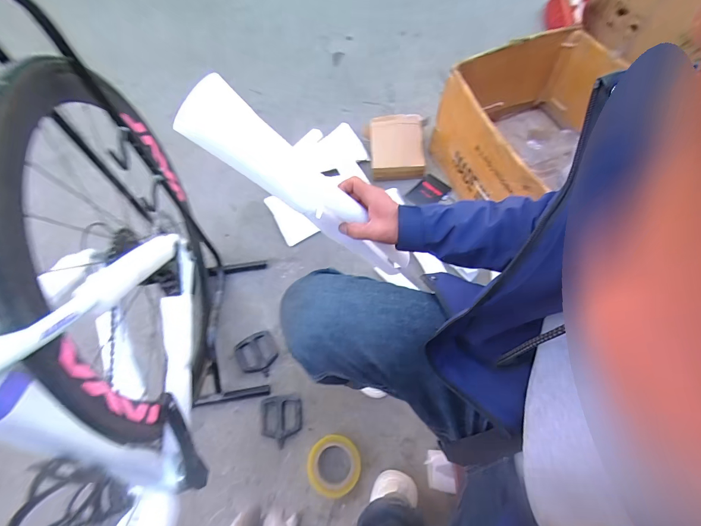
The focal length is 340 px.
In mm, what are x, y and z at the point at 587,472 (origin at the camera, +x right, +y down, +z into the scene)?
(191, 169, 271)

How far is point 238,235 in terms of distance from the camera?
1019mm

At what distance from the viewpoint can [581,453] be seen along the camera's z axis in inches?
11.06

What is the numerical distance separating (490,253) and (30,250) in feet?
1.917

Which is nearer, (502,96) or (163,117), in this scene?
(502,96)

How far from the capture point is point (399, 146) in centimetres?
110.0

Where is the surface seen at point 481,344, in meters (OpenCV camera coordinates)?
(0.144, 0.090, 0.369)

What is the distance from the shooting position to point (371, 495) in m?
0.739

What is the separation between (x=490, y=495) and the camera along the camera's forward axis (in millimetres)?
386

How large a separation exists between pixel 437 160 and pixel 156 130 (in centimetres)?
108.1

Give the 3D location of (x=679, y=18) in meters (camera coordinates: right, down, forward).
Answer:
(0.825, -0.613, 0.841)

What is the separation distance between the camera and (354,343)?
1.331 feet

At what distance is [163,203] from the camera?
726 mm

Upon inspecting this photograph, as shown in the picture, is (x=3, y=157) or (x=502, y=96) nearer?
(x=3, y=157)

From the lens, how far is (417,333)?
0.417 m

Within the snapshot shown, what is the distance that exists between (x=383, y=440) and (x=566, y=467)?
59.5 cm

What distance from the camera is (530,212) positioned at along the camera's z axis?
0.469 m

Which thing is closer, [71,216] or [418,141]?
[71,216]

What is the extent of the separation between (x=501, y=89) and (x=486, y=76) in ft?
0.301

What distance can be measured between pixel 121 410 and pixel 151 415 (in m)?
0.070

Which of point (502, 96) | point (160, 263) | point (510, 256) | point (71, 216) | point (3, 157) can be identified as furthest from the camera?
point (502, 96)

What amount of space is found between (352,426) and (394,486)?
0.161m

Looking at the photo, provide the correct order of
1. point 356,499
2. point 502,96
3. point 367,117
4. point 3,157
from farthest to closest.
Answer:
point 367,117 > point 502,96 > point 356,499 > point 3,157
